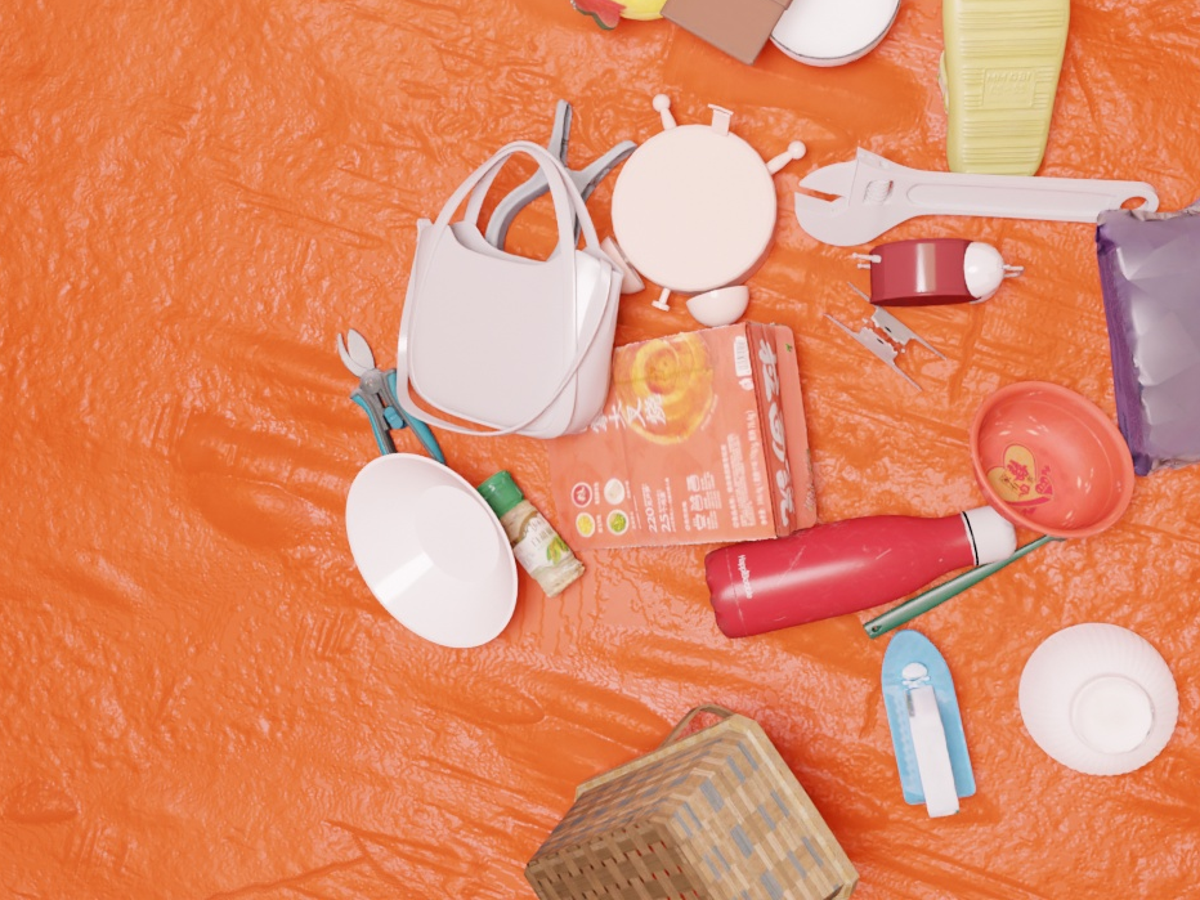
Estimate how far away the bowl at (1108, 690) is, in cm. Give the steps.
Edges: (1018, 697), (1177, 697)
Physical size parallel to the image plane: about 12.2 cm
Size in pixels = 1177 - 1018 = 159 px
Focal length: about 1180 px
Distance from the camera = focal length * physical size / size in pixels = 1180 * 12.2 / 159 = 90.5 cm
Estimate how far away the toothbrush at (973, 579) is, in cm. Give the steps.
Edges: (866, 632), (1055, 538)
Physical size parallel to the image plane: about 16.8 cm
Size in pixels = sqrt((1055 - 866)^2 + (632 - 538)^2) = 211 px
Distance from the camera = focal length * physical size / size in pixels = 1180 * 16.8 / 211 = 94.0 cm
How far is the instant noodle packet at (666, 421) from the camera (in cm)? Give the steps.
Edges: (547, 444), (809, 444)
Physical size parallel to the image plane: about 20.8 cm
Size in pixels = 809 - 547 = 262 px
Distance from the camera = focal length * physical size / size in pixels = 1180 * 20.8 / 262 = 93.7 cm
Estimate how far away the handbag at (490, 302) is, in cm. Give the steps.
Edges: (522, 139), (520, 435)
Physical size parallel to the image plane: about 23.2 cm
Size in pixels = sqrt((522 - 520)^2 + (435 - 139)^2) = 296 px
Distance from the camera = focal length * physical size / size in pixels = 1180 * 23.2 / 296 = 92.5 cm
